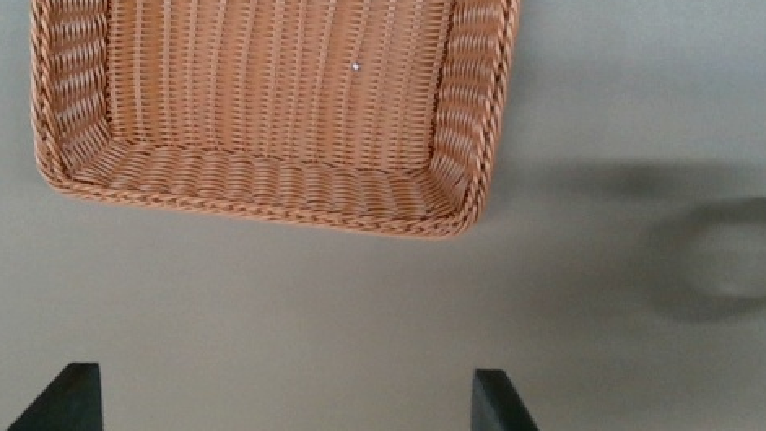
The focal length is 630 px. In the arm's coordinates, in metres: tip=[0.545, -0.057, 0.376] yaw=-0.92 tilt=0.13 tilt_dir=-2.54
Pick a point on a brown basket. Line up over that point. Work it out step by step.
Brown basket: pixel (269, 47)
Going straight down, the gripper lands at: (317, 142)
Error right in the picture ≈ -0.037 m
Error up in the picture ≈ 0.080 m
Picture right, in the arm's axes = (cos(yaw), sin(yaw)) = (cos(-0.92), sin(-0.92)) = (0.606, -0.796)
Picture up, in the arm's axes = (-sin(yaw), cos(yaw)) = (0.796, 0.606)
Move = error right · picture right + error up · picture up = -0.037 · (0.606, -0.796) + 0.080 · (0.796, 0.606) = (0.041, 0.078) m
Goal = tip + move = (0.545, -0.057) + (0.041, 0.078) = (0.586, 0.021) m
Length of the move = √(0.041² + 0.078²) = 0.088 m
Already lined up (within 0.02 m)? 0.088 ≥ 0.02, so no
